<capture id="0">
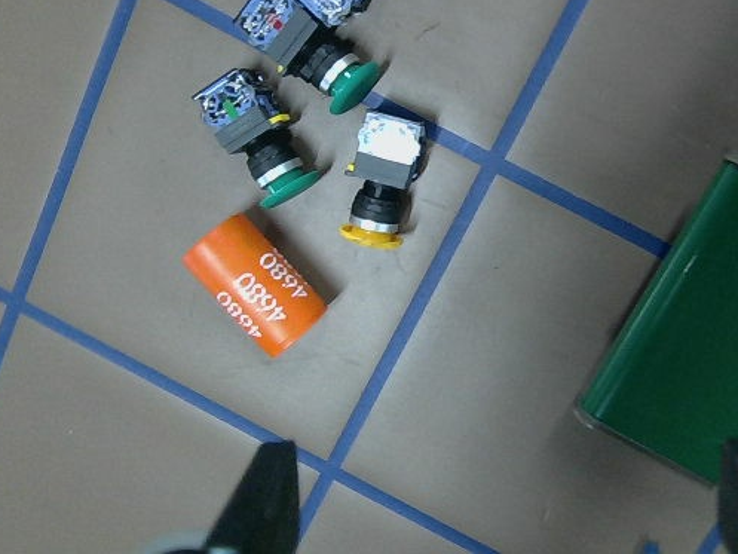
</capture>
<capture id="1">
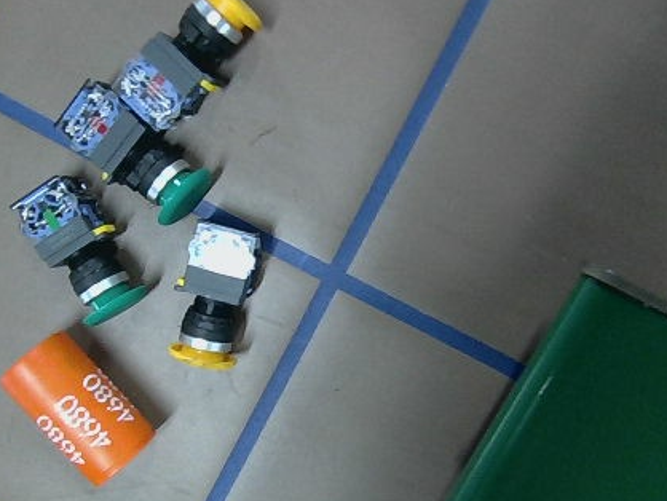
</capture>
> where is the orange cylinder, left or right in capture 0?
left
